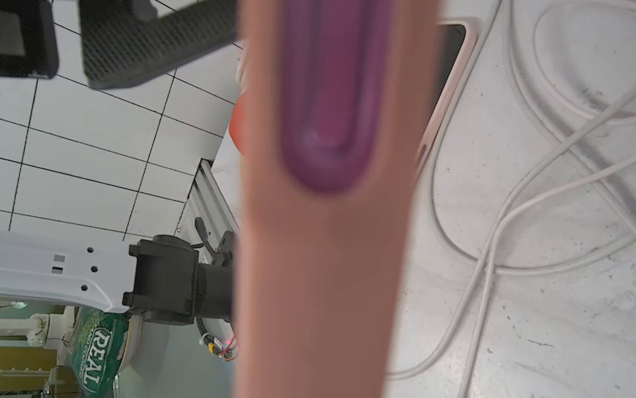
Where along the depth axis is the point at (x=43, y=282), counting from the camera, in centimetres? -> 33.3 cm
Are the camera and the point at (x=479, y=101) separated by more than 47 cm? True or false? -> False
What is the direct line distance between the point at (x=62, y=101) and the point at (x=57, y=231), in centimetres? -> 20.6 cm
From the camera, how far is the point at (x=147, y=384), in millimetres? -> 693 mm
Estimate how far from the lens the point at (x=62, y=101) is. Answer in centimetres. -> 57.9 cm
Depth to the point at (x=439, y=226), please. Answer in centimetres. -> 29.2 cm
